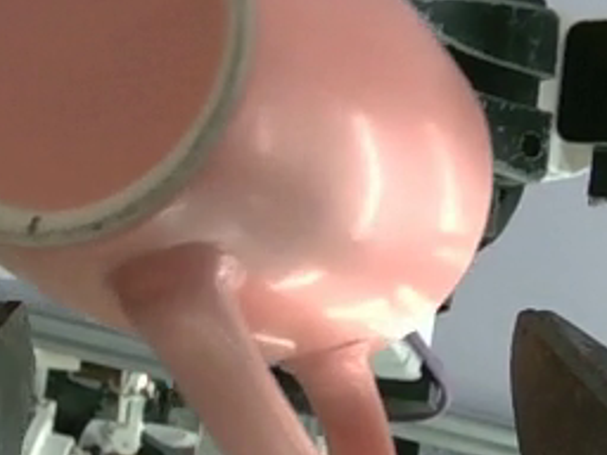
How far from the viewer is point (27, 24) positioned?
0.458 feet

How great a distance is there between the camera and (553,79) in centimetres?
34.0

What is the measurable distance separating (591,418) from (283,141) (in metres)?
0.05

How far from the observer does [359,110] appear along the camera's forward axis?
0.490 ft

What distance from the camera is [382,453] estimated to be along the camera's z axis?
196mm

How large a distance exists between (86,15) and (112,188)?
25 millimetres

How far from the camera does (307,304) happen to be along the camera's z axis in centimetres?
16.4

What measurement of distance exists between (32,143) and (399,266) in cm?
6.8

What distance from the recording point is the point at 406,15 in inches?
6.90

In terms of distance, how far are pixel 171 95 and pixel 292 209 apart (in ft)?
0.08

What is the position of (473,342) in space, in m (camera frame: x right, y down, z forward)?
(0.153, 0.104, 0.940)

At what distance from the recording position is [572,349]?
122 mm

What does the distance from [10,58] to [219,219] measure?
0.121ft

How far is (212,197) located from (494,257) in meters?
0.79

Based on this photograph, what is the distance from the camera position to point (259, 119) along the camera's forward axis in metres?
0.13

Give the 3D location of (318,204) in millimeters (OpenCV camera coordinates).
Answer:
(2, -3, 146)

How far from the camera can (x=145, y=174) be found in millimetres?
131

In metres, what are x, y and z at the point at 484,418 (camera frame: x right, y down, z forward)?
(0.168, 0.178, 0.971)
